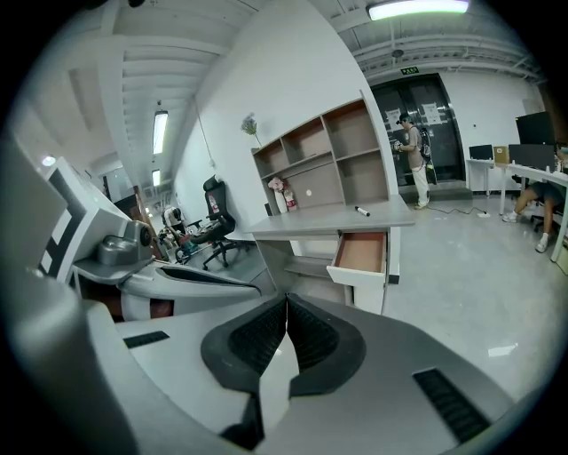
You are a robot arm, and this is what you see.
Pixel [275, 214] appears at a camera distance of 45 in.
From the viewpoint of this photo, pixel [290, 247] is 49 in away.
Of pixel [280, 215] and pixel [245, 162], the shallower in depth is pixel [280, 215].
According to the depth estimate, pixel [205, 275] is 4 in from the camera.
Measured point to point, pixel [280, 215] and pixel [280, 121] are 30 in apart.
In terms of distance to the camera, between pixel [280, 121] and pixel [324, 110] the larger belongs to pixel [280, 121].
